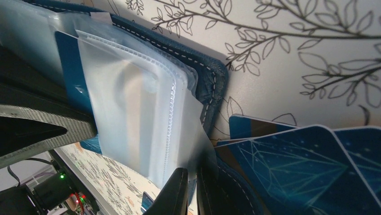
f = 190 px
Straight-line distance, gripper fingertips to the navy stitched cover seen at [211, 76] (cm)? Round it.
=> 5 cm
